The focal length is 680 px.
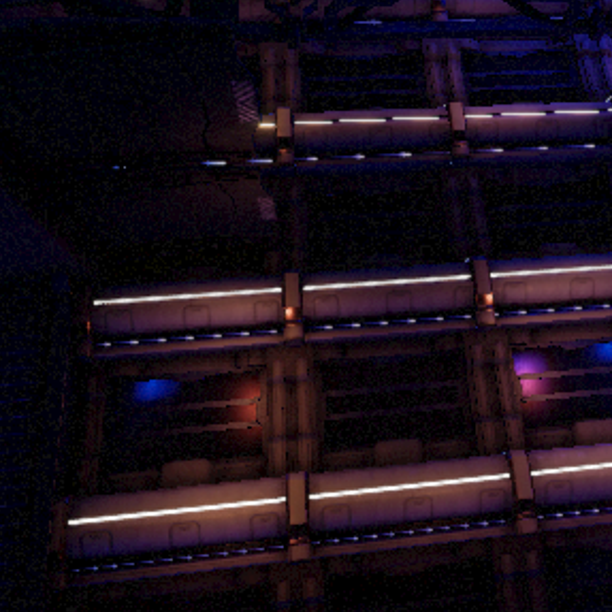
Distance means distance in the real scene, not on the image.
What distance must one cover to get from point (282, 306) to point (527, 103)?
970 centimetres

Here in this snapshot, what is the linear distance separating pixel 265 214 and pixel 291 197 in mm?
3246

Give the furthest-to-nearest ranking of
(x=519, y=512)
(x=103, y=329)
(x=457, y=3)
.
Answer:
1. (x=457, y=3)
2. (x=103, y=329)
3. (x=519, y=512)

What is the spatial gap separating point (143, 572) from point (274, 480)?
3138 mm

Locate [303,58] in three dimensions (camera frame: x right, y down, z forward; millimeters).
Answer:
(-77, -7685, 20304)

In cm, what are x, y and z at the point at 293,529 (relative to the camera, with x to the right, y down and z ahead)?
(-15, 462, 1606)

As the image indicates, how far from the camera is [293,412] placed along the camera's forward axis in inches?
693

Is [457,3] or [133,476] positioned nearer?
[133,476]

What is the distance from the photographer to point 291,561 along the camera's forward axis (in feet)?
52.6

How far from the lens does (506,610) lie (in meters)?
16.3

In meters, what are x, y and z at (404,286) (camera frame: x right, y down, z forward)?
(2.52, -0.55, 17.25)

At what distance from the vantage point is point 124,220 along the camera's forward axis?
15.6m

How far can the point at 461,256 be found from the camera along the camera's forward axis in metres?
18.1

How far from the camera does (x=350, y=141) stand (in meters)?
18.5

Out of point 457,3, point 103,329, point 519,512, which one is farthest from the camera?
point 457,3

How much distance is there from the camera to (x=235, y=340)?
17429mm

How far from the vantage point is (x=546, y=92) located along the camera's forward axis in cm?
1993

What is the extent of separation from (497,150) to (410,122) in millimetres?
2675

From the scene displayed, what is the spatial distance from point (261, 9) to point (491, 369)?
1232 centimetres

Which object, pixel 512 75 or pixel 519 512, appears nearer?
pixel 519 512

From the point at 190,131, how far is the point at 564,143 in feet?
38.5

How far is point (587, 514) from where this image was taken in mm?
16226
